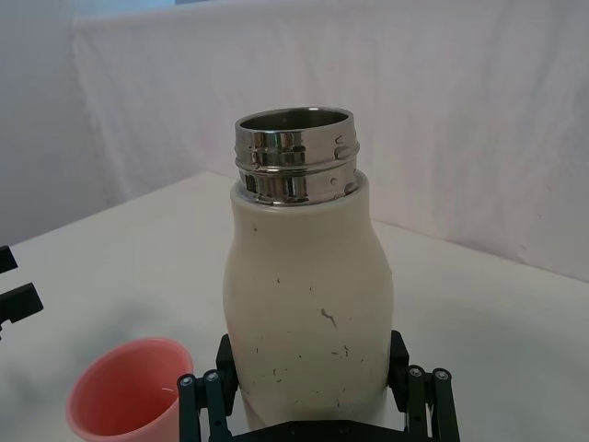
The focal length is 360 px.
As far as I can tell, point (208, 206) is 0.597 m from the camera.
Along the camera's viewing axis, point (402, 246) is 0.464 m out.
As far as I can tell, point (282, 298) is 0.119 m from the camera.
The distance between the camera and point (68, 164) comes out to 0.856 m.
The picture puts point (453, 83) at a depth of 0.380 m.
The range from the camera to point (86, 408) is 0.200 m.
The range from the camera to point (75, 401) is 0.195 m.
